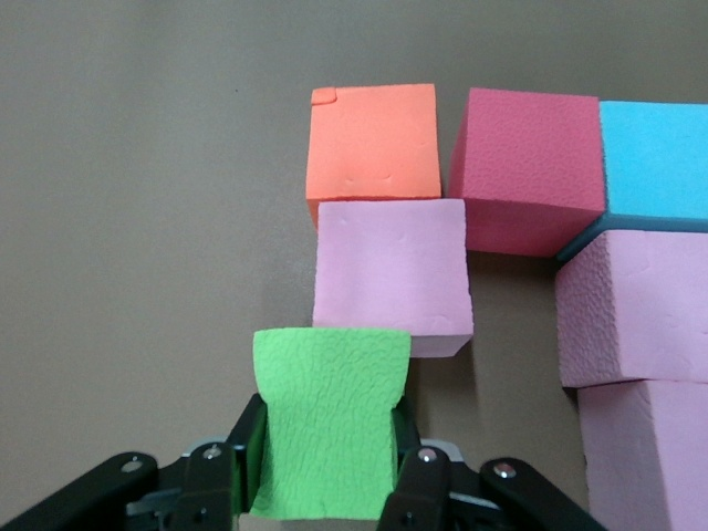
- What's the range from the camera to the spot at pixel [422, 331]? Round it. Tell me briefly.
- Looks like 17 cm.
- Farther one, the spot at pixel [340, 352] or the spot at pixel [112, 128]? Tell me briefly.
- The spot at pixel [112, 128] is the farther one.
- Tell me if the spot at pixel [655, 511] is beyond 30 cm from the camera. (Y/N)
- N
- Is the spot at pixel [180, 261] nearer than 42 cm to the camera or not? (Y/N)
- Y
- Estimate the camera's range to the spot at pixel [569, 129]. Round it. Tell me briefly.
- 19 cm or so.
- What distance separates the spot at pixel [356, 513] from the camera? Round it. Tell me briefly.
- Around 14 cm.
